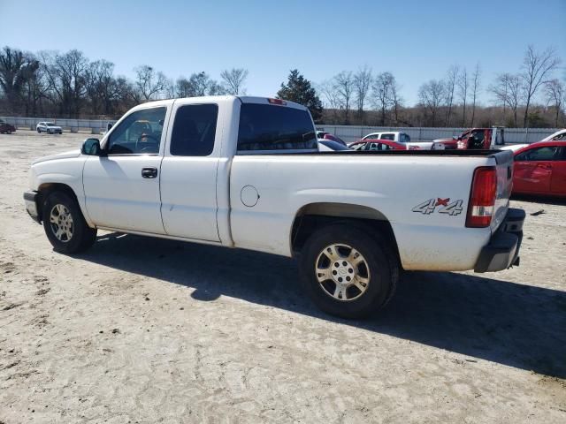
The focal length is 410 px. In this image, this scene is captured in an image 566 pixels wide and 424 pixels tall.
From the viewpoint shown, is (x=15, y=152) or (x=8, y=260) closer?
(x=8, y=260)

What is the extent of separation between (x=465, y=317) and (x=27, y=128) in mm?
82219

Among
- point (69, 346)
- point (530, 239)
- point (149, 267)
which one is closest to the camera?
point (69, 346)

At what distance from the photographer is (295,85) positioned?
66.6 meters

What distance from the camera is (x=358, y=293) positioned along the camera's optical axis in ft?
12.5

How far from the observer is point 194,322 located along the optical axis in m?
3.79

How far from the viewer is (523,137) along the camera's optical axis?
140 ft

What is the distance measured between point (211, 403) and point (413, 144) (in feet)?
68.9

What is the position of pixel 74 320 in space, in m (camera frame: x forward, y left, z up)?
(3.82, 1.92, -1.00)

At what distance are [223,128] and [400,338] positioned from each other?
105 inches

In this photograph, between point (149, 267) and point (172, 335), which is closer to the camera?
point (172, 335)

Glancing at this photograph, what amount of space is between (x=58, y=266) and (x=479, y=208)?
4863 millimetres

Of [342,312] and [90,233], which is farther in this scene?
[90,233]

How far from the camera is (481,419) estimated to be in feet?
8.41

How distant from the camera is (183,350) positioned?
3326mm

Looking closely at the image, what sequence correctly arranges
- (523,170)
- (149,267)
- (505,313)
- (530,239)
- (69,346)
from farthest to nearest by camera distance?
1. (523,170)
2. (530,239)
3. (149,267)
4. (505,313)
5. (69,346)

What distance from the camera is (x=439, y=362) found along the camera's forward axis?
321 centimetres

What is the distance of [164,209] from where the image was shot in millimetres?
4656

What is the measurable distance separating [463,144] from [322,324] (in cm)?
1943

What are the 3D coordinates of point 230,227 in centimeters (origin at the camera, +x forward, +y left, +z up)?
(427, 54, -16)

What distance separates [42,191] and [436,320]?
5333mm

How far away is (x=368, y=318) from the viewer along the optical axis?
387 cm

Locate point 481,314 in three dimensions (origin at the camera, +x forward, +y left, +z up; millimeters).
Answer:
(4121, -1972, -1015)
